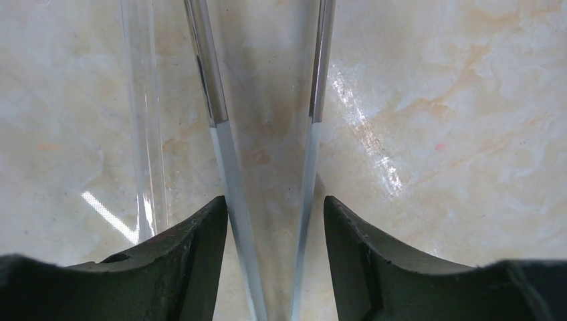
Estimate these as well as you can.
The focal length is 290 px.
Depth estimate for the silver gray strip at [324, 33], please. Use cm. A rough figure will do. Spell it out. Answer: Fourteen centimetres
